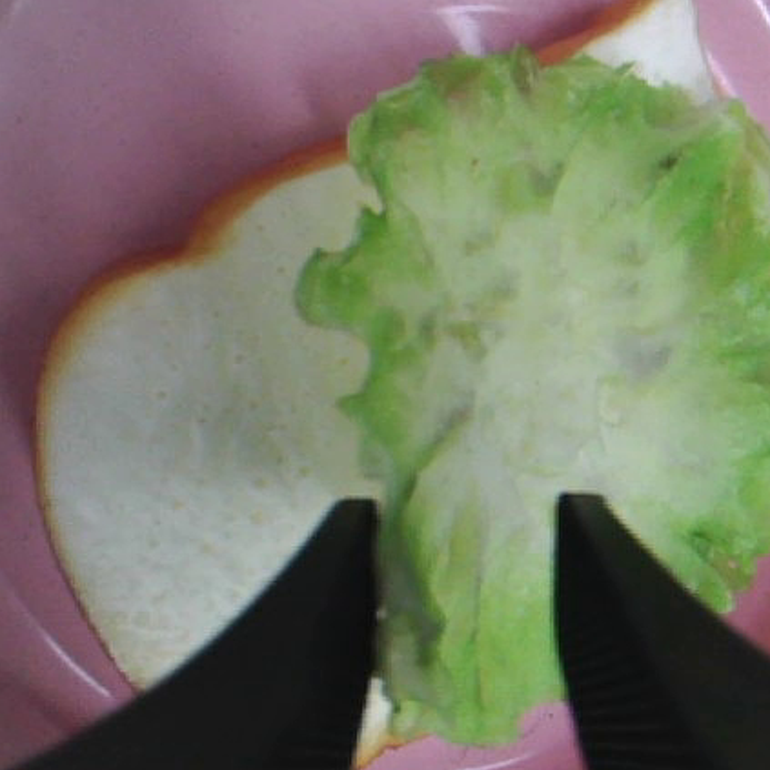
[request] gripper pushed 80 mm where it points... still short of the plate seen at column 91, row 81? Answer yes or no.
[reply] no
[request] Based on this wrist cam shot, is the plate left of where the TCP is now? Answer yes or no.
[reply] yes
